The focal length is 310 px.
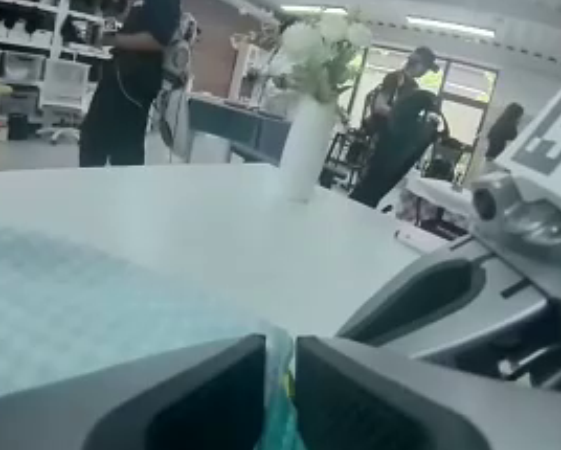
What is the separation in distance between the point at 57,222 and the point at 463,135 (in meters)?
5.971

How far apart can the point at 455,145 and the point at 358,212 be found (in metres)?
5.411

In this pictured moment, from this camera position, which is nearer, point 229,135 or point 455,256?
point 455,256

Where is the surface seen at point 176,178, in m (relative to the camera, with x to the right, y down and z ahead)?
(-0.172, -0.075, 0.506)

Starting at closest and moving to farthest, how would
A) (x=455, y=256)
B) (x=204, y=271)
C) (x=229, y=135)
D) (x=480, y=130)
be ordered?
(x=455, y=256) → (x=204, y=271) → (x=229, y=135) → (x=480, y=130)

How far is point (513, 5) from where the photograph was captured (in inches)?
108.46

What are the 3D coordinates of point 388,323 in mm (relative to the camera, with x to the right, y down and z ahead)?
(60, 56, 172)

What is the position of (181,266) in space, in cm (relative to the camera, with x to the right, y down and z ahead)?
(-9.3, 4.0, 29.1)

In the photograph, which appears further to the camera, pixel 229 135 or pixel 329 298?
pixel 229 135

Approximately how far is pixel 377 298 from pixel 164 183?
0.386 metres

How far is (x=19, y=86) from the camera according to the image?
2.639m

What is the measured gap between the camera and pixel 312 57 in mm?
439

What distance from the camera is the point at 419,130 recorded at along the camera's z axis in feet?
3.168

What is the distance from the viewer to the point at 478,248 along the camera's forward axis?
0.167 meters

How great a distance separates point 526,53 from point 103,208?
20.638ft

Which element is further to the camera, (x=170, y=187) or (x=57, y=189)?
(x=170, y=187)

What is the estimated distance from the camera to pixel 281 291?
297 mm

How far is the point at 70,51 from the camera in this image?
295.0 cm

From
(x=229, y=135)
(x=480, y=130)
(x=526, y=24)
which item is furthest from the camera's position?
(x=480, y=130)

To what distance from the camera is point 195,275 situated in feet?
0.933

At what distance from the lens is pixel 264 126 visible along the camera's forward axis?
2.091 meters

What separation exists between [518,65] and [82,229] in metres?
6.248

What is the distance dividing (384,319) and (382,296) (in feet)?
0.052
